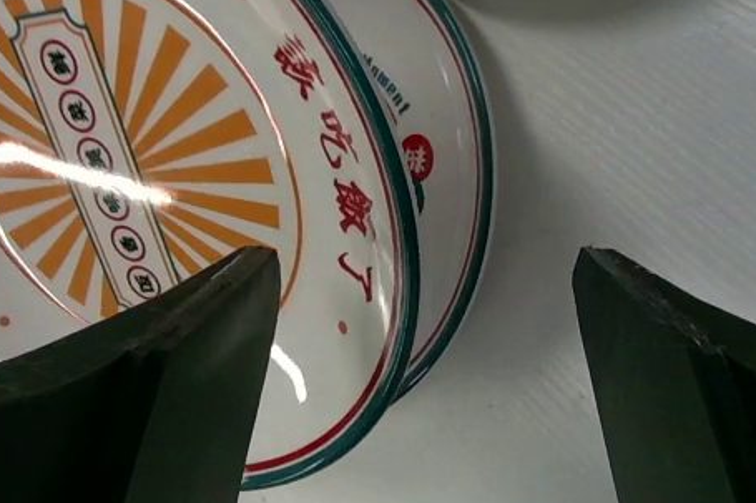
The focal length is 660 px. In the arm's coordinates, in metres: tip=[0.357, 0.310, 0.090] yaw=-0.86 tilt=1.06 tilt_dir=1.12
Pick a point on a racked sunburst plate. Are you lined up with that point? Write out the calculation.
Racked sunburst plate: at (137, 102)
Where the gripper would land if lowered straight down: (424, 261)
Offset right in the image ≈ -0.072 m
Offset up in the image ≈ 0.040 m
Image right, in the arm's axes = (cos(yaw), sin(yaw)) = (cos(-0.86), sin(-0.86)) = (0.652, -0.758)
Image up, in the arm's axes = (-sin(yaw), cos(yaw)) = (0.758, 0.652)
Move = offset right · image right + offset up · image up = -0.072 · (0.652, -0.758) + 0.040 · (0.758, 0.652) = (-0.017, 0.081) m
Target = tip + move = (0.357, 0.310) + (-0.017, 0.081) = (0.340, 0.391) m
Distance to move = √((-0.017)² + 0.081²) = 0.083 m
Lined up (within 0.02 m)? 0.083 ≥ 0.02, so no
